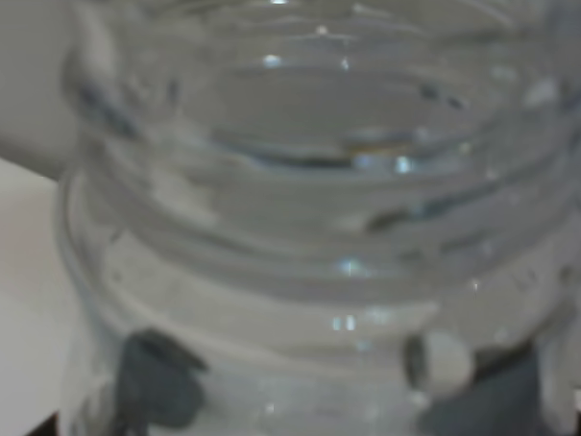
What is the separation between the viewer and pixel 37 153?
1.475 ft

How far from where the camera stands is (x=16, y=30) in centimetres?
39.2

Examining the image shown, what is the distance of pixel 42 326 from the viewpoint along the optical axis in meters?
0.340

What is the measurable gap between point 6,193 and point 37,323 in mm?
123

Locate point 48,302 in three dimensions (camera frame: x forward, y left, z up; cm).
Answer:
(35.4, 14.5, -5.1)

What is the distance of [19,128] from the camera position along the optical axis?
0.445 metres

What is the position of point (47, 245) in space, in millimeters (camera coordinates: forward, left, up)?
(390, 161, -18)

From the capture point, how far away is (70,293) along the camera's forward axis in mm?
363

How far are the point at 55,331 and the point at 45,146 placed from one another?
6.51 inches

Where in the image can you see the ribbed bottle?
(318, 232)

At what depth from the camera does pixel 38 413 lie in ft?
0.975

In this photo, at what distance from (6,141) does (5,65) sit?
0.220ft

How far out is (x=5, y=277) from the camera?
36.1 cm

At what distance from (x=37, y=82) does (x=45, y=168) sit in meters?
0.069

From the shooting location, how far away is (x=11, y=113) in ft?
1.440

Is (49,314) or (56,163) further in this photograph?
(56,163)
